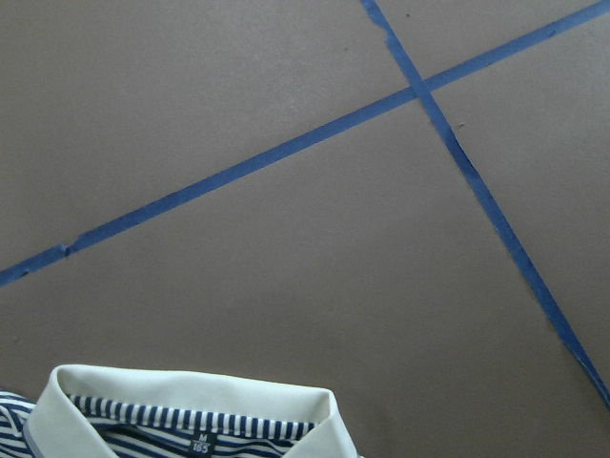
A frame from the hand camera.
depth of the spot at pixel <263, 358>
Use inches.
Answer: 10.9 in.
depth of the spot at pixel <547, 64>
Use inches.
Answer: 12.7 in.
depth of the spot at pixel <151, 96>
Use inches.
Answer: 12.5 in.
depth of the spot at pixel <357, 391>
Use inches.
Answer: 10.7 in.
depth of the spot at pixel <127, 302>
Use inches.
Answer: 11.2 in.
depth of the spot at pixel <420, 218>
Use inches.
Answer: 11.7 in.
